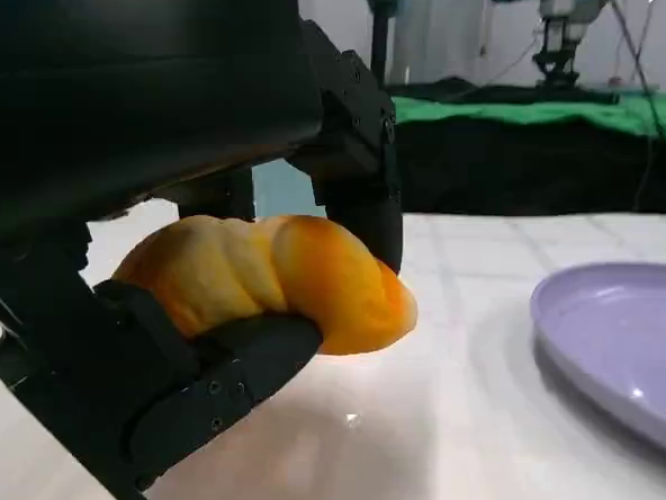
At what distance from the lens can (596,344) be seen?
0.25m

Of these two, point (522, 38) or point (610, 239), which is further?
point (522, 38)

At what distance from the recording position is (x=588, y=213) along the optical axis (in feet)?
2.48

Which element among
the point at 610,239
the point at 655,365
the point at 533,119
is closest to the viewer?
the point at 655,365

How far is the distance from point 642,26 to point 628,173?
4.926 ft

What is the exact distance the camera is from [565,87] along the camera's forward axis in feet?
3.82

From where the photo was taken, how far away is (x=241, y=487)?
0.17m

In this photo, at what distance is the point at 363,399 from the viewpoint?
21.7cm

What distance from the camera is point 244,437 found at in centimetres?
19.2

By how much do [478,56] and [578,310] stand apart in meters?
1.82

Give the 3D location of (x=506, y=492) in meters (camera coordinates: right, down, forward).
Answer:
(0.066, 0.092, 0.166)

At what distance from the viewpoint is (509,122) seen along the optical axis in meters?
0.74

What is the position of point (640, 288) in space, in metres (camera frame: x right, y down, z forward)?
(0.208, 0.026, 0.297)

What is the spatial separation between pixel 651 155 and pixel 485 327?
63.3cm

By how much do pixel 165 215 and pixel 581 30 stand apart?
1.18m

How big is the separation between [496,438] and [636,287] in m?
0.18

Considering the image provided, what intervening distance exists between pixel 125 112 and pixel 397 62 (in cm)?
183.9

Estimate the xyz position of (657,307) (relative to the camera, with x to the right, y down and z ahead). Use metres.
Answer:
(0.211, 0.038, 0.286)

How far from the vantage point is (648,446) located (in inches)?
7.40

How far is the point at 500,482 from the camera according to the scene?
6.72 inches

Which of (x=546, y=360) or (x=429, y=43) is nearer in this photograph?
(x=546, y=360)

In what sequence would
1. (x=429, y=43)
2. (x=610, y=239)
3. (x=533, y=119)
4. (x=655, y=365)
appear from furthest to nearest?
1. (x=429, y=43)
2. (x=533, y=119)
3. (x=610, y=239)
4. (x=655, y=365)
